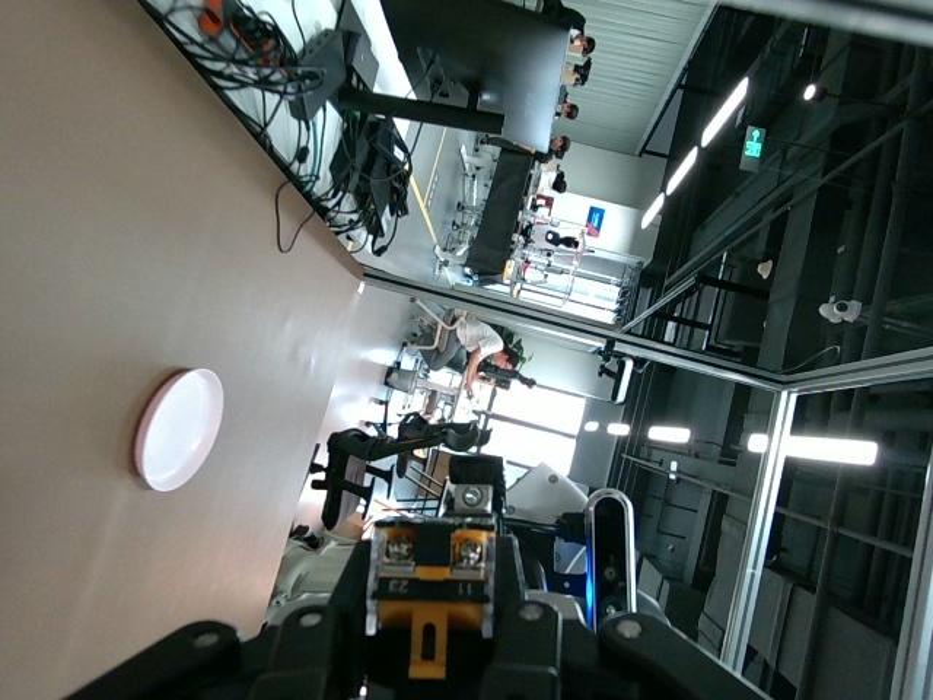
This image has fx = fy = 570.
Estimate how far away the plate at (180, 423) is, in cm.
80.2
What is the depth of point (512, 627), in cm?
11.1
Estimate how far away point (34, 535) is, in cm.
61.6
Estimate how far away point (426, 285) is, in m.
1.581
